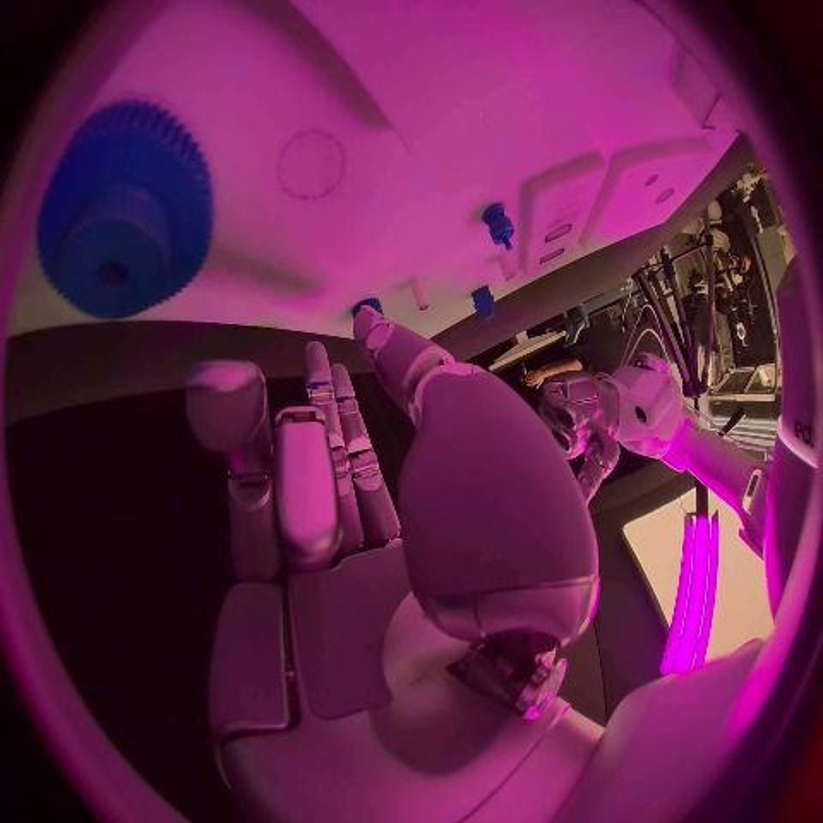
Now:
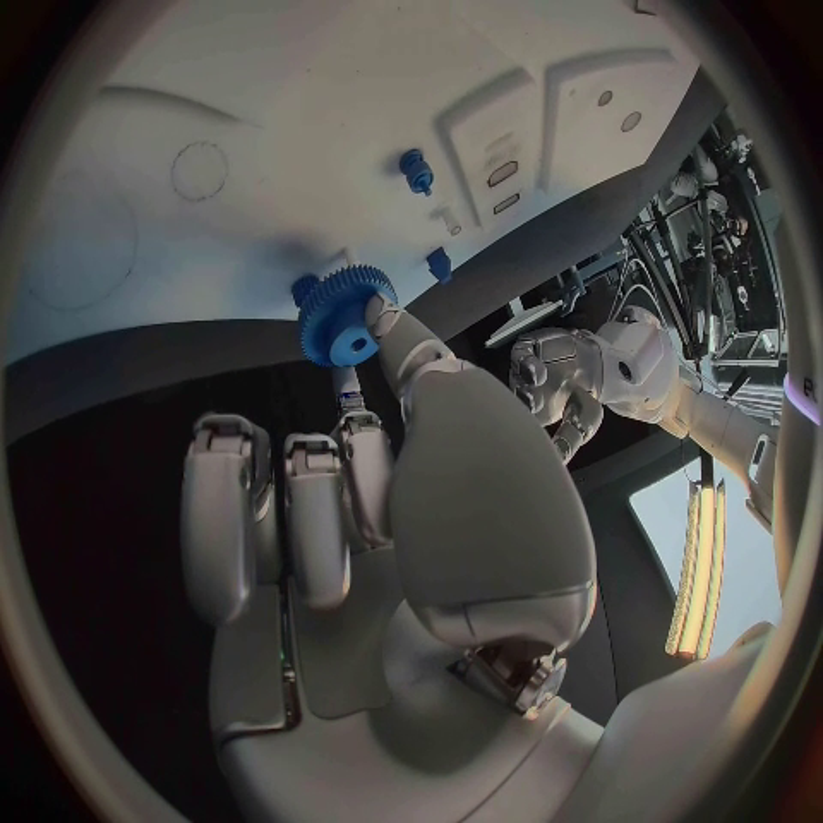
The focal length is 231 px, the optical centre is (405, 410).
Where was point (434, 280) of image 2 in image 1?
[472, 312]
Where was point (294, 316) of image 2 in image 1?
[349, 334]
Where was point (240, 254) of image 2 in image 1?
[323, 267]
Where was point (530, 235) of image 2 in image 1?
[558, 279]
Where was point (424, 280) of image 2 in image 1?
[463, 311]
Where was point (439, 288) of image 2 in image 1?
[472, 319]
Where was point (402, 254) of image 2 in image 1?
[455, 289]
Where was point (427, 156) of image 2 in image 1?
[507, 211]
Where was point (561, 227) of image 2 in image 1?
[584, 272]
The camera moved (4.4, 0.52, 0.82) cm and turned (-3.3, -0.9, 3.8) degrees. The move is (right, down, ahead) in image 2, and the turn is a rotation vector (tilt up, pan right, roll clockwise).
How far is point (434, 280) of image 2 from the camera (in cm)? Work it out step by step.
Match in image 1: (472, 312)
Lens distortion: too large to triangulate
Depth by eye ≈ 25.2 cm
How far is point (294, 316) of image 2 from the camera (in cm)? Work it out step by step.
Match in image 1: (349, 334)
Lens distortion: too large to triangulate
Depth by eye ≈ 18.0 cm
